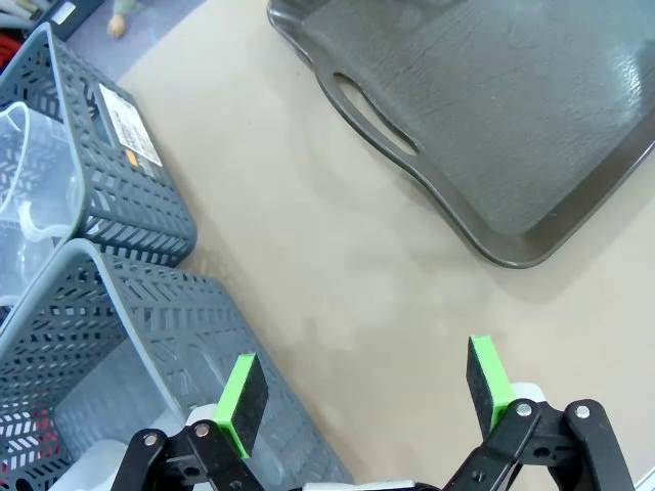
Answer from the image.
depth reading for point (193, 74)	30 cm
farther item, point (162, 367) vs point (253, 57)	point (253, 57)
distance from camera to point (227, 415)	10 cm
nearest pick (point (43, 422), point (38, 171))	point (38, 171)
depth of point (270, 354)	26 cm
